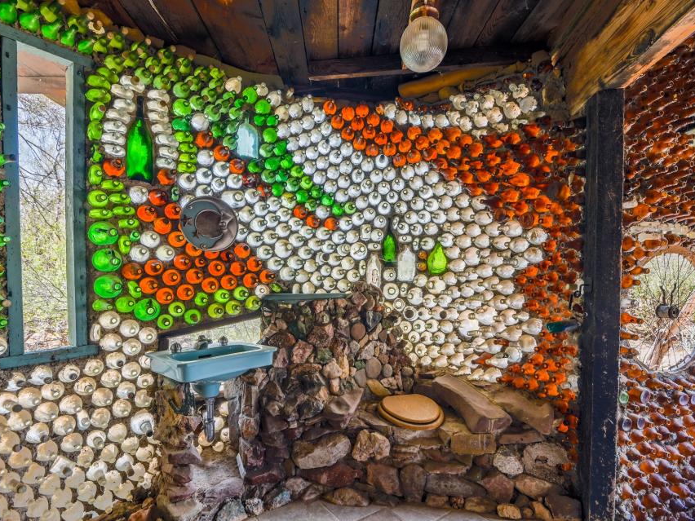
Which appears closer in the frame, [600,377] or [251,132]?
[600,377]

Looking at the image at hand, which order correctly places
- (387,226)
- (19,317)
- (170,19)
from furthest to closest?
(387,226)
(170,19)
(19,317)

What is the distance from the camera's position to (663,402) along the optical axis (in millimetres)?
2518

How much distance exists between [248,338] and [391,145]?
1.82 m

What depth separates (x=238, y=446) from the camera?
7.26 feet

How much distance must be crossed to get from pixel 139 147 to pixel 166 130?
0.20 meters

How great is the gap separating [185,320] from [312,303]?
84cm

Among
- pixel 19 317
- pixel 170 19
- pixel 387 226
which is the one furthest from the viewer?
pixel 387 226

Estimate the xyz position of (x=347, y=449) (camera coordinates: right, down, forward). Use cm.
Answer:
(0, 128, 230)

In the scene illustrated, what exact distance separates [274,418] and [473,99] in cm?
272

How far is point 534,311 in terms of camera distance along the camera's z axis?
2481 millimetres

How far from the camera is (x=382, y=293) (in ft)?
8.87

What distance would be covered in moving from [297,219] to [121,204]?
1097 mm

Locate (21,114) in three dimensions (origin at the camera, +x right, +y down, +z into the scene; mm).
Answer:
(-1858, -834, 1963)

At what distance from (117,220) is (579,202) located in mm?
3011

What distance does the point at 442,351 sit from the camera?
8.73ft

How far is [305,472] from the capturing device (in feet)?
7.53

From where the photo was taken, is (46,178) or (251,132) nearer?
(46,178)

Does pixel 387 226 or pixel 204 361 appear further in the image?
pixel 387 226

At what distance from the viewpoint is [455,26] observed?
84.5 inches

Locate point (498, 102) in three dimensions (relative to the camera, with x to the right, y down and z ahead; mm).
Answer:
(1131, -1188, 2522)

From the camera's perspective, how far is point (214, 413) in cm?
222

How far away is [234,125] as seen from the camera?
7.70 feet
